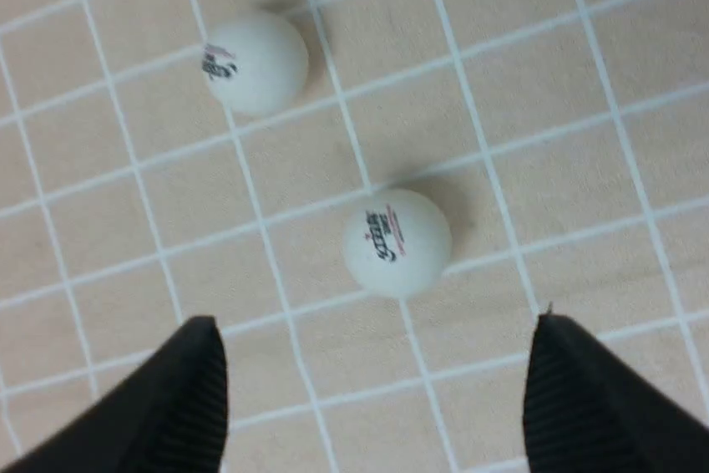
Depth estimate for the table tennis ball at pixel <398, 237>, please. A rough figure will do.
26cm
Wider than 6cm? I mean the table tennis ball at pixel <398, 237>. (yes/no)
no
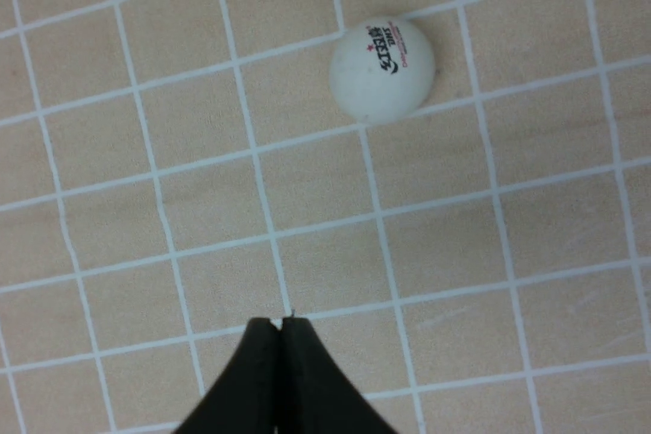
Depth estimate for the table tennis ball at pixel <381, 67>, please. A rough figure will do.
19cm
